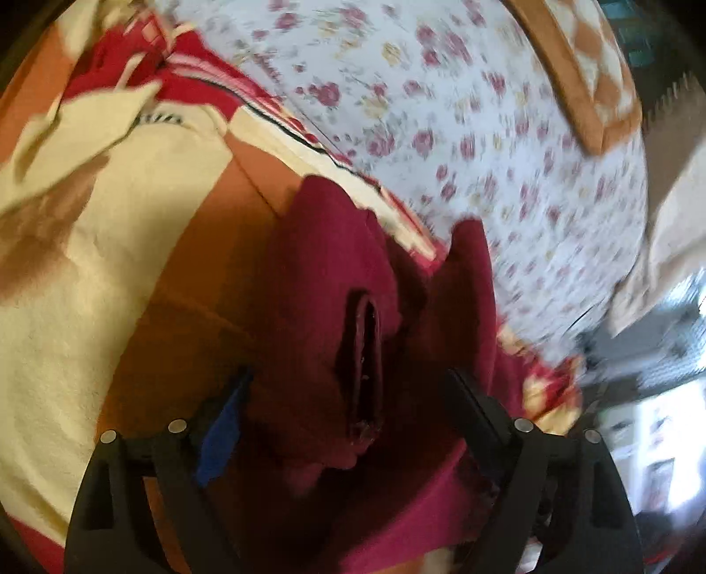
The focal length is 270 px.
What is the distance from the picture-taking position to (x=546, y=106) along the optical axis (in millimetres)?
237

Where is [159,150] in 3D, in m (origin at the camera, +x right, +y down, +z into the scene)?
(-0.114, -0.085, 0.111)

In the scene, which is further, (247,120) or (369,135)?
(369,135)

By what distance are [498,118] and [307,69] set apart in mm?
236

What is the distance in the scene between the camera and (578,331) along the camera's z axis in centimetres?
67.0

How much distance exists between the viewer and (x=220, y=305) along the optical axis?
121 mm

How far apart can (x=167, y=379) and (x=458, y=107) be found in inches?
13.61

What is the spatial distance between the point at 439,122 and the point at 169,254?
0.282 meters

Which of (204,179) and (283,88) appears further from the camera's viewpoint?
(283,88)

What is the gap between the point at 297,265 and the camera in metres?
0.115

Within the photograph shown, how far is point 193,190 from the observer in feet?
0.418

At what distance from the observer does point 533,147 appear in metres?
0.287

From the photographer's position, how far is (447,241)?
1.138 feet

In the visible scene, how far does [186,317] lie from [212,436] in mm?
61

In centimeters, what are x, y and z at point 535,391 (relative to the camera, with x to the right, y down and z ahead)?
(41.7, 21.9, 49.2)

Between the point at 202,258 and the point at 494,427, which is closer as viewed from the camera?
the point at 494,427

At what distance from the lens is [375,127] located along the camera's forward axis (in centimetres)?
23.7

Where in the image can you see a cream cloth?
[110,186]
